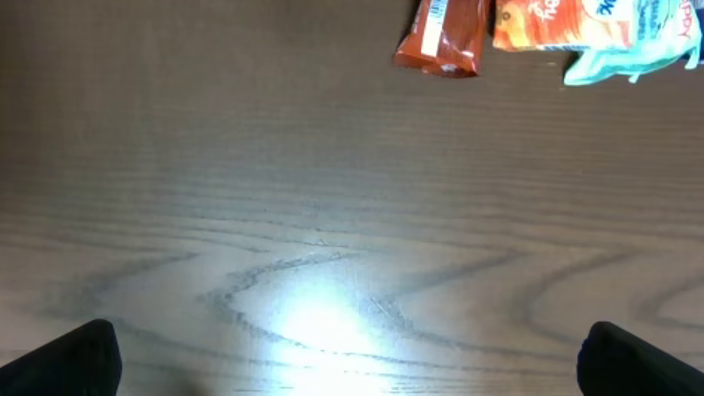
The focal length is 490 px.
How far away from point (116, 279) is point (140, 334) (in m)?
0.04

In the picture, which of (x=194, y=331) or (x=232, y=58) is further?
(x=194, y=331)

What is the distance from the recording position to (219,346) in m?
0.33

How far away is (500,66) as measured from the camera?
0.31 m

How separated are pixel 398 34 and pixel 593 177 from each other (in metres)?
0.17

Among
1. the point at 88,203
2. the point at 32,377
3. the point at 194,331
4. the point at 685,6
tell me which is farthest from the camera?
the point at 194,331

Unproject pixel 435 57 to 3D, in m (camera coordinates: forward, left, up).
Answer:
(0.283, -0.049, 0.083)

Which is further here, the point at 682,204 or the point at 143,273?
the point at 682,204

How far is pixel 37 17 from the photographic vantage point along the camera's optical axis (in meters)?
0.28

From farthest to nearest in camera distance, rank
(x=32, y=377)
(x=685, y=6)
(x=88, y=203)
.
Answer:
(x=88, y=203) → (x=685, y=6) → (x=32, y=377)

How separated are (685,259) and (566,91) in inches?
6.06

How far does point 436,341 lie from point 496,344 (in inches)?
1.71

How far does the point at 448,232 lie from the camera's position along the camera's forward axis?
0.33 meters

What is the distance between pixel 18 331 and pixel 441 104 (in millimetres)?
315

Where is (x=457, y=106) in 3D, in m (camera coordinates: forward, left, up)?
(0.313, -0.068, 0.060)

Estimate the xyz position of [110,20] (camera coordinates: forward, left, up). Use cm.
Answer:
(28.5, 14.6, 10.7)

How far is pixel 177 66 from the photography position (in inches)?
11.54

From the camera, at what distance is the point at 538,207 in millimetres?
331

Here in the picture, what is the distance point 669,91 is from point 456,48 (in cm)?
16.0

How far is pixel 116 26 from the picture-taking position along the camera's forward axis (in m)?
0.29

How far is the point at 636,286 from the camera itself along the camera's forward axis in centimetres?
34.9

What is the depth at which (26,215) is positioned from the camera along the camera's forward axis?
30.3cm

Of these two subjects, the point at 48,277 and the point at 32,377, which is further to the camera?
the point at 48,277
